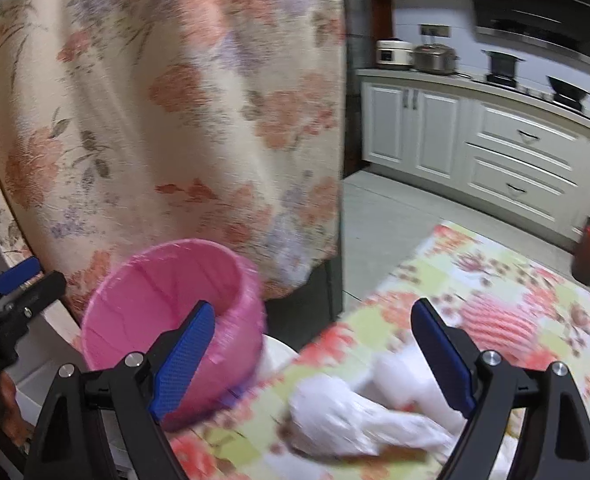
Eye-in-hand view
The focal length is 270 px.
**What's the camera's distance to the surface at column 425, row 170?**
From the viewpoint of this photo, the surface at column 425, row 170 is 1587 millimeters away.

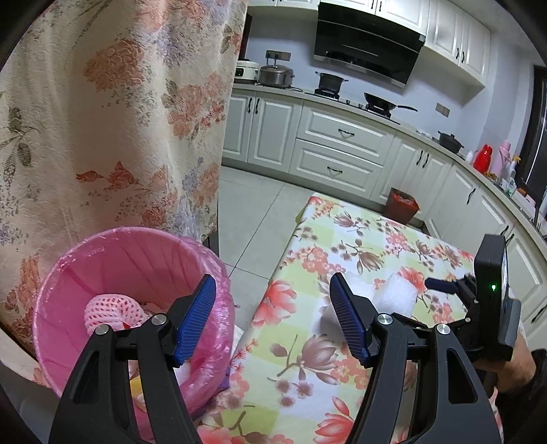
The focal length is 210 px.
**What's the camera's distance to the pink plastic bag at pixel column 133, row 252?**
From the viewpoint of this photo, the pink plastic bag at pixel column 133, row 252 is 240 millimeters away.

